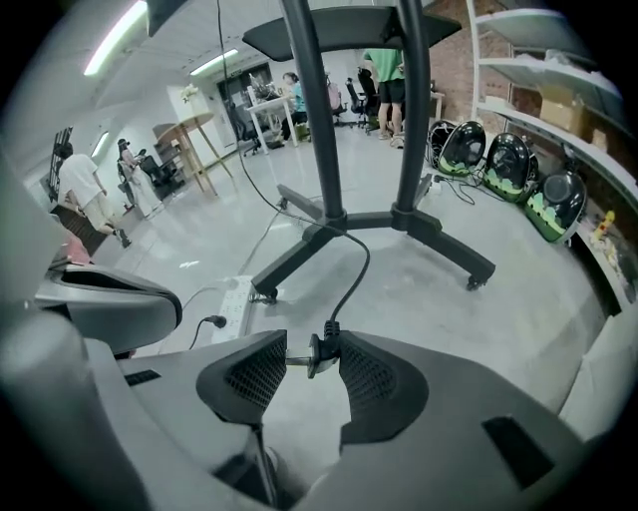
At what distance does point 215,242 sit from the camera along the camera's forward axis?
69.0 cm

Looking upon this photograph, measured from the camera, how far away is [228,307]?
39.5 centimetres

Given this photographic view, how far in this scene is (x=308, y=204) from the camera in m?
0.501

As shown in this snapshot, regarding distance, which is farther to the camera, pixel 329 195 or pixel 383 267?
pixel 383 267

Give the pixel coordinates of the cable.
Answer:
[364, 268]

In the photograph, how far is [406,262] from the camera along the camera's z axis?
0.427 metres

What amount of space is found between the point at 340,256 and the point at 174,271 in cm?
81.5

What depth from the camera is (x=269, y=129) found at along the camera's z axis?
2.228 meters

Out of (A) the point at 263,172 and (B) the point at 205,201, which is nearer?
(B) the point at 205,201

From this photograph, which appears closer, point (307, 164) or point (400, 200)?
point (400, 200)

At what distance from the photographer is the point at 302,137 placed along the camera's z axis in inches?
91.73

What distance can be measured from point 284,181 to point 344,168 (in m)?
0.462

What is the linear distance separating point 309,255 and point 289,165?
52.60 inches

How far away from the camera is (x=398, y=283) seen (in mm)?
388

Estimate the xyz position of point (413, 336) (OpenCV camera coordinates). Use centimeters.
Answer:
(22.7, 18.6, 29.5)

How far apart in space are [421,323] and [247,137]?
3.501 m

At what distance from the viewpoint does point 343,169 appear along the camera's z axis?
1027 mm

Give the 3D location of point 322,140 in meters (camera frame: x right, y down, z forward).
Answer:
(0.013, -0.235, 0.260)
